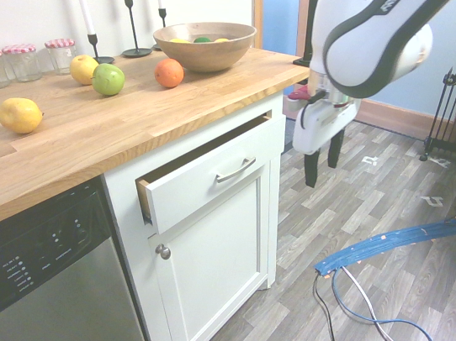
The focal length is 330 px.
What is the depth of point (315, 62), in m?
0.549
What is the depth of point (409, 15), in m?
0.360
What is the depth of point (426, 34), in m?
0.455
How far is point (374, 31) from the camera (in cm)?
38.4
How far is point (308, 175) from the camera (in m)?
0.633
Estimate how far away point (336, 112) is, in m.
0.592
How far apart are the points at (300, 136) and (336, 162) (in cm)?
17.9
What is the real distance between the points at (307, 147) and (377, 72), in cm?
18.2
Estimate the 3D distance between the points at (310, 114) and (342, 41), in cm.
14.5
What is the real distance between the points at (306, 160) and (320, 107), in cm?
11.9
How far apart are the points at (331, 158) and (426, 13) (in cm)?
37.6
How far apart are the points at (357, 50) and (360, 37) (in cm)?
1.6
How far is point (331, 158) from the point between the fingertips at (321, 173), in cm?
4.1
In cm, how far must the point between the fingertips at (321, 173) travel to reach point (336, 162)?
4.2
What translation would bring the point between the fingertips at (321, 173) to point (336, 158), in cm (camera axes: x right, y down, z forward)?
3.1, -3.0, 0.8
